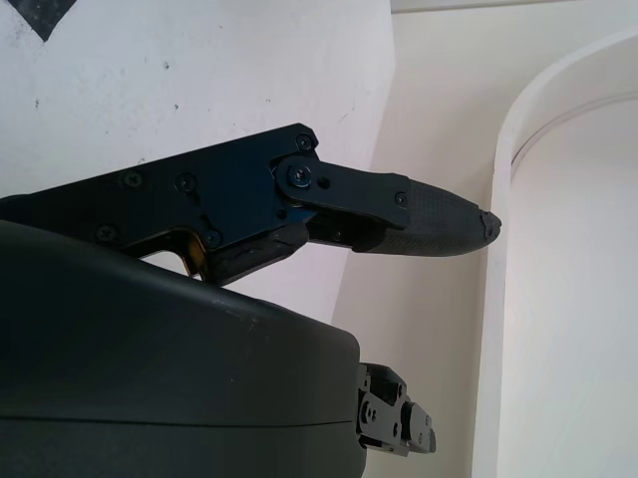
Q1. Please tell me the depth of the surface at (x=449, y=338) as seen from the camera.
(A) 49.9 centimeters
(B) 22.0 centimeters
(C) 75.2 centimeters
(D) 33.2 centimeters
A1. C

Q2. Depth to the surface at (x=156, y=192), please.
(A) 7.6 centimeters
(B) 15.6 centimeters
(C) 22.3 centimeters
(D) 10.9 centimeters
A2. A

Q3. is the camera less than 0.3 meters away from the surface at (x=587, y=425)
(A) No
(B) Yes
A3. A

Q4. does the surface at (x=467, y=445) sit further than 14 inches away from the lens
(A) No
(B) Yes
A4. B

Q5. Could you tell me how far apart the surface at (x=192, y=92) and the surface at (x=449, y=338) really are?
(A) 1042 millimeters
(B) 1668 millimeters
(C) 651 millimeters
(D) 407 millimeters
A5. C

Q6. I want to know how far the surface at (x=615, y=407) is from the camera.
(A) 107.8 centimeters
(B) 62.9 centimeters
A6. B

